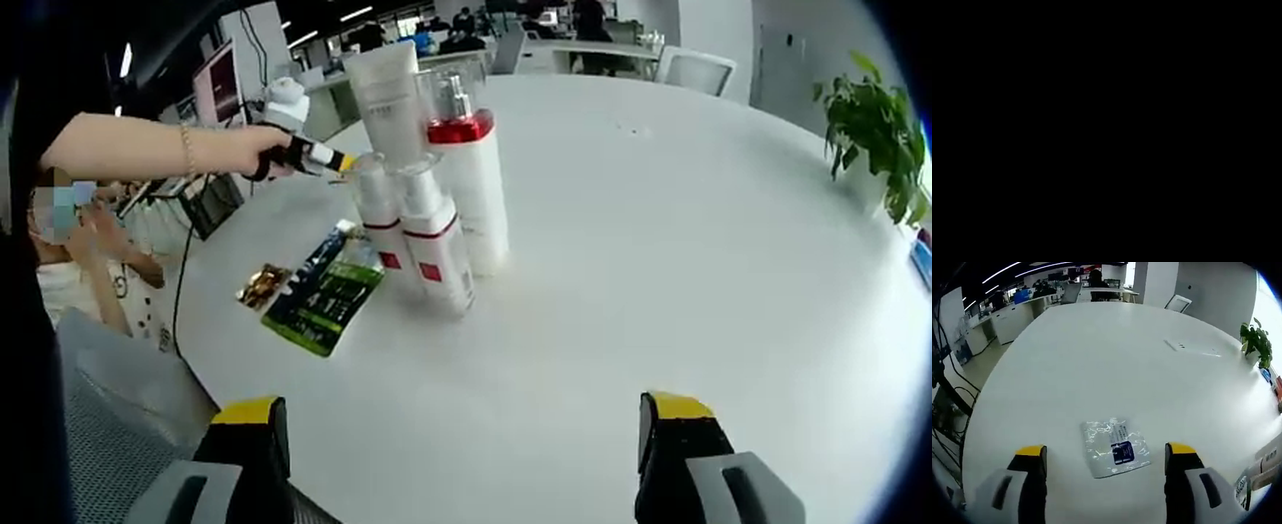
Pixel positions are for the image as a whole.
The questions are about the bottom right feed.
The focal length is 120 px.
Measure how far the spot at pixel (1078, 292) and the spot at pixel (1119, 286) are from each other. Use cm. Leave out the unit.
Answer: 198.3
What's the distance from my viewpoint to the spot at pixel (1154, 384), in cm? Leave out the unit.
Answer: 18.3
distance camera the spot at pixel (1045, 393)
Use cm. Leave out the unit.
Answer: 16.4
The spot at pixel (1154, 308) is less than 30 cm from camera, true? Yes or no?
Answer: no
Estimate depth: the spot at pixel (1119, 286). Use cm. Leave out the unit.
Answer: 230.9
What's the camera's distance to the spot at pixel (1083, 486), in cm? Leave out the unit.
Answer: 9.5
